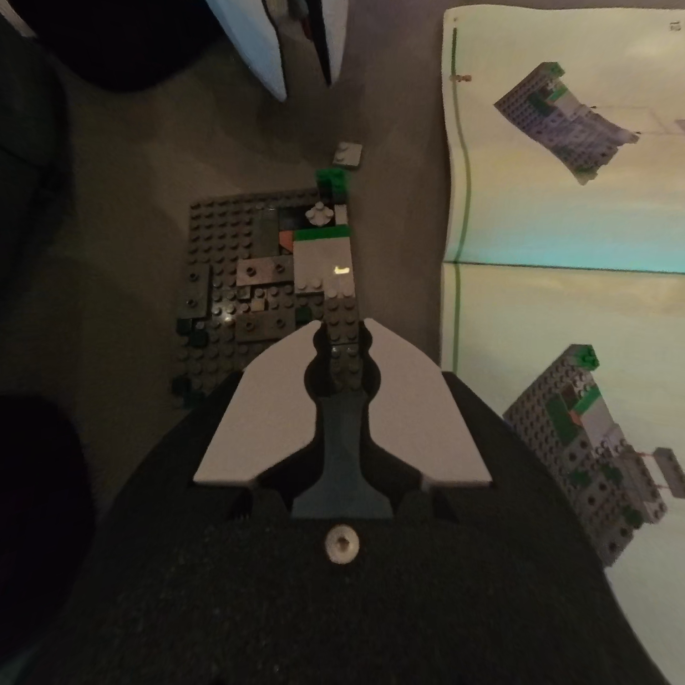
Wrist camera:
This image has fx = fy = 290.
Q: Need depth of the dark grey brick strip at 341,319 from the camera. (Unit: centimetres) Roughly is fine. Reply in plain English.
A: Roughly 15 cm from the viewpoint.
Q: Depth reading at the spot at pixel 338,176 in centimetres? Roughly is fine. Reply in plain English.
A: 16 cm from the camera.
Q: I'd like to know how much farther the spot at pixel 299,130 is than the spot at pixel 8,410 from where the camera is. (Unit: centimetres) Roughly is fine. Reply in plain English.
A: About 4 cm.
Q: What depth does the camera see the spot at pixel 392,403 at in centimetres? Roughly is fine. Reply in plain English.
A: It's about 8 cm away.
